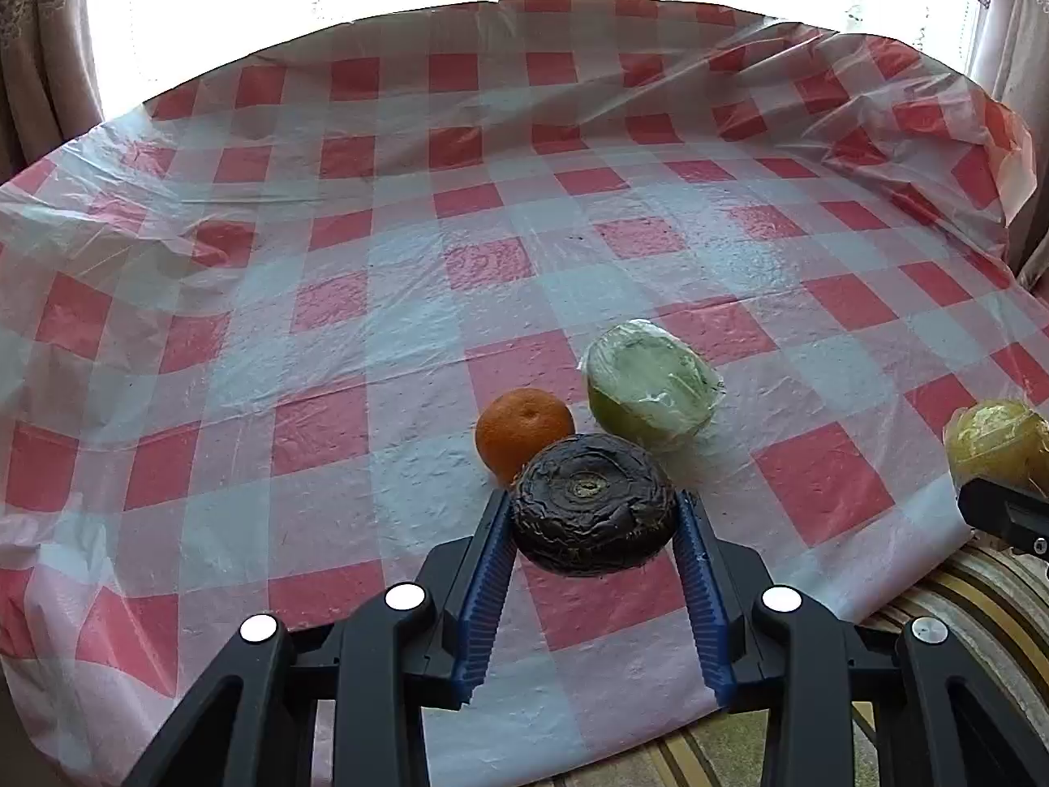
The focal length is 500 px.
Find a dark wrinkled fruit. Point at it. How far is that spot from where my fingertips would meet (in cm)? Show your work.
Where the fingertips would meet: pixel (595, 511), depth ~ 13.1 cm
Dark wrinkled fruit: pixel (591, 500), depth ~ 11.1 cm
Ahead = object depth - fingertip depth = 11.1 - 13.1 = -2.0 cm
Right of the fingertips ~ -0.1 cm
Down from the fingertips ~ -0.8 cm
Distance = sqrt(ahead**2 + right**2 + down**2) = sqrt((-2.0)**2 + (-0.1)**2 + (-0.8)**2) = 2.2 cm
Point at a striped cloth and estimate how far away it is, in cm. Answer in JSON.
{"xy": [695, 785], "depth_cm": 11.8}
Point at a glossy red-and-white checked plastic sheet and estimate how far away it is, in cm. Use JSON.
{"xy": [258, 302], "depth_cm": 30.2}
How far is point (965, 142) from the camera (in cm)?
35.1
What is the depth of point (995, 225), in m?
0.350
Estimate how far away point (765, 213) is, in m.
0.397
